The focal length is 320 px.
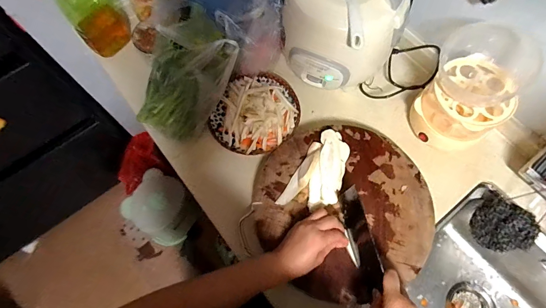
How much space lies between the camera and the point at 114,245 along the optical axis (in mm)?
1462

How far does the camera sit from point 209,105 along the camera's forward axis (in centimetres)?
61.5

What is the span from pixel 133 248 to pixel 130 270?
3.60 inches

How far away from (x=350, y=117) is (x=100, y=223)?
1.341 metres

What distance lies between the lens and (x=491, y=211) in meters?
0.609

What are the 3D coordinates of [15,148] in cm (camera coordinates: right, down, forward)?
(-84.7, -1.7, 106.2)

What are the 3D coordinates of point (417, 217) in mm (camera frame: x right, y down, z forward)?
(256, 113, 574)

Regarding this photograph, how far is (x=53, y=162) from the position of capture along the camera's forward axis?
48.49 inches

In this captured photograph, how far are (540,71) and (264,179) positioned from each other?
0.510 m

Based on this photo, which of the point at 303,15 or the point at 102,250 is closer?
the point at 303,15

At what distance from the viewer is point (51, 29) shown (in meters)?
0.728

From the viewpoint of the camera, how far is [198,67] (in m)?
0.563

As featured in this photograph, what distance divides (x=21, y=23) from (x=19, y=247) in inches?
47.91

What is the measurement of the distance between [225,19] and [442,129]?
1.516ft

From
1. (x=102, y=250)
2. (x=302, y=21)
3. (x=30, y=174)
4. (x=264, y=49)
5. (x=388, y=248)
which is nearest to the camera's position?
(x=388, y=248)

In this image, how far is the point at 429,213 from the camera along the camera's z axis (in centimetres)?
57.7

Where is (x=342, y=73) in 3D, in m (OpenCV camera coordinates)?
(0.133, -0.154, 0.618)

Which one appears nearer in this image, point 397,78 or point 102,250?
point 397,78

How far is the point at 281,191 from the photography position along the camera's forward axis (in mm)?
597

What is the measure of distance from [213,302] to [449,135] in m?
0.512

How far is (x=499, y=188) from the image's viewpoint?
2.078ft

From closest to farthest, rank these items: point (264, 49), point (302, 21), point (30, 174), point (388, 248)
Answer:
1. point (388, 248)
2. point (302, 21)
3. point (264, 49)
4. point (30, 174)

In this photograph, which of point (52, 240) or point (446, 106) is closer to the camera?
point (446, 106)
